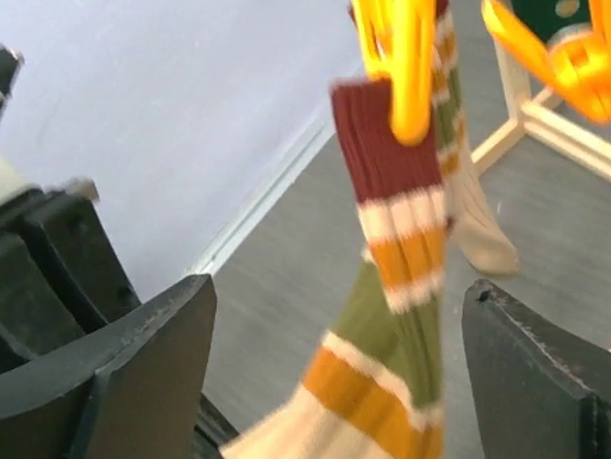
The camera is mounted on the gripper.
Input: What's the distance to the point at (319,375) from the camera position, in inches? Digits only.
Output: 8
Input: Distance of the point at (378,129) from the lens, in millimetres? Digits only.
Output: 185
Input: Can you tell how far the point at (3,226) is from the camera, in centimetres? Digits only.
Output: 21
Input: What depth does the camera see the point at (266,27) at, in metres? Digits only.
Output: 0.73
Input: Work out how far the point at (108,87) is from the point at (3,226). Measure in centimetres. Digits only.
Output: 46
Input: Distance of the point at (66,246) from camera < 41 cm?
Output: yes
